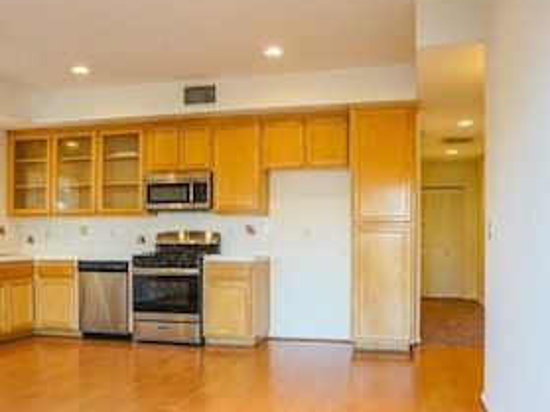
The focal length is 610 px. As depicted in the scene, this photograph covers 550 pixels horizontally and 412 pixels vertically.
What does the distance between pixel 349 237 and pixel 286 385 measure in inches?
83.0

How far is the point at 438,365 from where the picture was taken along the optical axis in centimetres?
501

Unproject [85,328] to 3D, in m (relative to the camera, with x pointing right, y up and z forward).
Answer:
(-1.97, -1.27, 6.24)

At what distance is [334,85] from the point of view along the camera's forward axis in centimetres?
578

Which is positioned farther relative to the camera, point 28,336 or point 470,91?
point 28,336

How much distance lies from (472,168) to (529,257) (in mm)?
8540

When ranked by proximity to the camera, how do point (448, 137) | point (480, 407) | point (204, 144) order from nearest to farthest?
point (480, 407) < point (204, 144) < point (448, 137)

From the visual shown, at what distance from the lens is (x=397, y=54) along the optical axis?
5301mm

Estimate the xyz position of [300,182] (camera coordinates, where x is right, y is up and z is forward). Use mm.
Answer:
(255, 236, 6304)

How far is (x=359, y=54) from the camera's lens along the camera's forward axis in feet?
17.4

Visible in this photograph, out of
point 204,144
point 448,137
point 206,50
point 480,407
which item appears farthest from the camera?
point 448,137

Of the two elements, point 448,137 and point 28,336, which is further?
point 448,137

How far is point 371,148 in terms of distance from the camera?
5684 mm

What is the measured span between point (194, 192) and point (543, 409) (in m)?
4.45

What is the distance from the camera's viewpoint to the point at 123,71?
19.1 feet

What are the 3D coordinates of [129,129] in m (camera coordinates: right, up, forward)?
(-1.56, 0.81, 6.50)

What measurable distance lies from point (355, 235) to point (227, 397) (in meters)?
2.24

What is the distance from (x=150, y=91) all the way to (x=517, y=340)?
15.2 feet

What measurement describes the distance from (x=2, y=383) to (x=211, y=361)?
5.39ft

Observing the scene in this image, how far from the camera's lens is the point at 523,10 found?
2.64m

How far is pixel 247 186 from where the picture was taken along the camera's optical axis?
6102 millimetres

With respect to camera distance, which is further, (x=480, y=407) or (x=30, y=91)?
(x=30, y=91)

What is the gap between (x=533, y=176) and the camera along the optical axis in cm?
240
